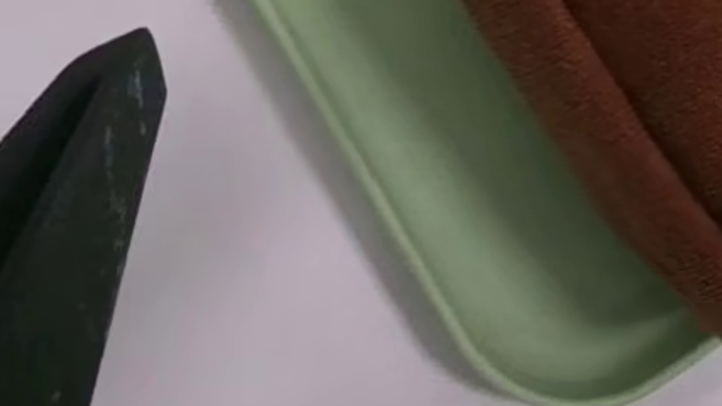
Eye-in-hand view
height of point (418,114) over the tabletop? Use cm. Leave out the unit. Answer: 0.0
